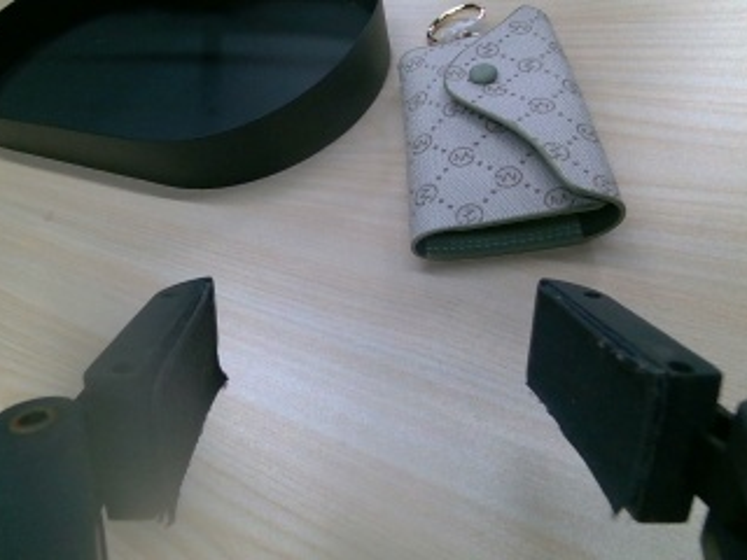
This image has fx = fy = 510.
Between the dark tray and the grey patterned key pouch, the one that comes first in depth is the grey patterned key pouch.
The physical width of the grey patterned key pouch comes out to 6cm.
